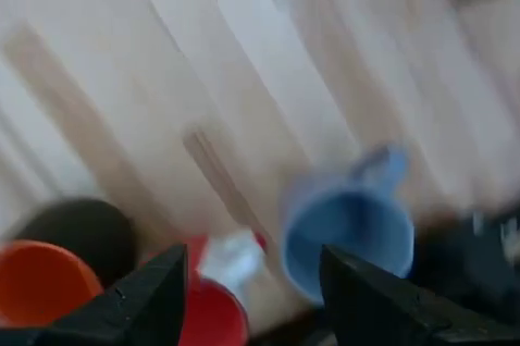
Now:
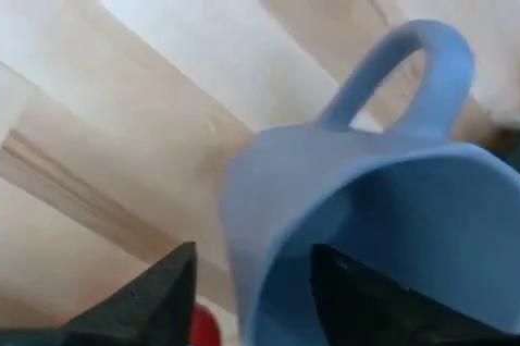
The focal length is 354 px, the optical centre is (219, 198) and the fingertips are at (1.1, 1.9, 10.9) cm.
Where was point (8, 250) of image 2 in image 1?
[172, 187]
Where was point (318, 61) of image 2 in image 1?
[350, 129]
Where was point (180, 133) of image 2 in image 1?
[274, 154]
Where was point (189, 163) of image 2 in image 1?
[273, 170]
